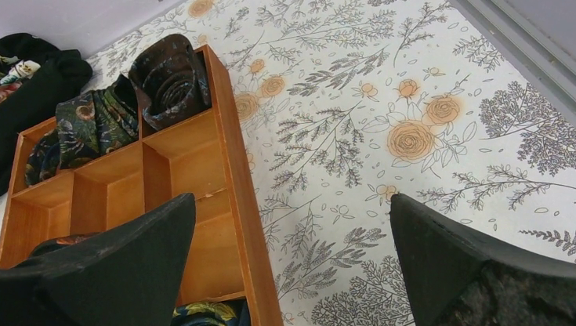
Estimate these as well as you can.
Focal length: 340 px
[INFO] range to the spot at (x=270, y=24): 41.9 centimeters
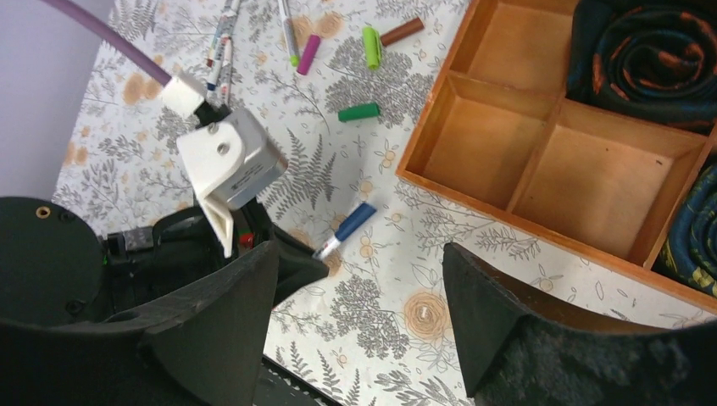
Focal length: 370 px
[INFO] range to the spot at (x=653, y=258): 21.2 centimeters
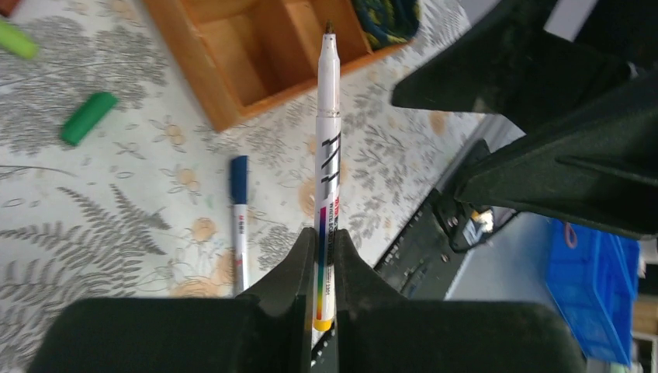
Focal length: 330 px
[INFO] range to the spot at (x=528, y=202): 12.5 centimeters
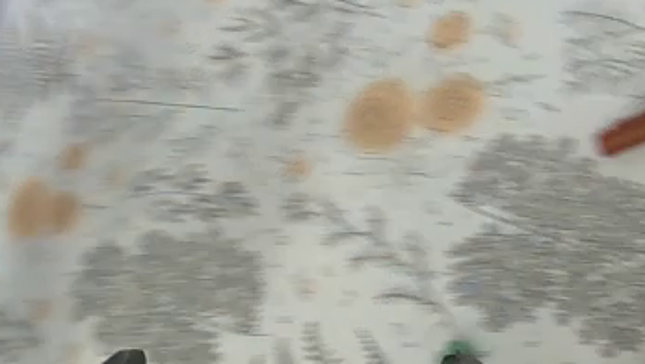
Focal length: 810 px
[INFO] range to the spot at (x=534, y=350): 34.3 centimeters
